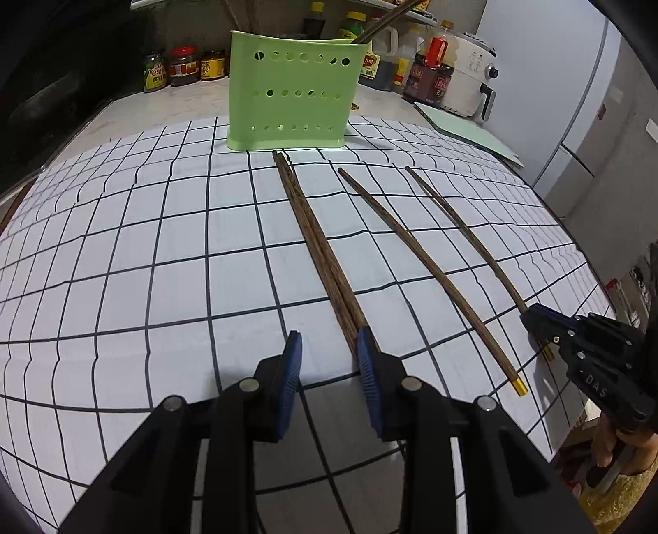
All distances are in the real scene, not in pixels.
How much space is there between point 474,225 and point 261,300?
22.2cm

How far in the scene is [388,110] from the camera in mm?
438

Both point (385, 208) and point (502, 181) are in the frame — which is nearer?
point (385, 208)

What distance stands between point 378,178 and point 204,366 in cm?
22.3

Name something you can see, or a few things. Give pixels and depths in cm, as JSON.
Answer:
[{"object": "bench", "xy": [123, 267], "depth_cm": 13.1}]

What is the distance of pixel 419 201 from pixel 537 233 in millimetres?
213

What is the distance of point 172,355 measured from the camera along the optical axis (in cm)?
11.0

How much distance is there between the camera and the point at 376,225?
19.4 cm

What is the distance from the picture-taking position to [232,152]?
0.231m

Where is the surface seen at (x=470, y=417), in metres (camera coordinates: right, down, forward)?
(0.044, 0.044, 0.060)

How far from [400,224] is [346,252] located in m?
0.063

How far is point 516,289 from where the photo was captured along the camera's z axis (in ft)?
0.611

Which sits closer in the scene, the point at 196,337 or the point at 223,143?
the point at 196,337

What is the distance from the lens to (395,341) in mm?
139

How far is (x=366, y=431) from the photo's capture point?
0.353 ft

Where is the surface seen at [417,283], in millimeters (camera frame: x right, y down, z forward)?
(62, 4, 167)

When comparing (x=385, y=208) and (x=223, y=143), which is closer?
(x=385, y=208)

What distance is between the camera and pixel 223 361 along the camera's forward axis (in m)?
0.115
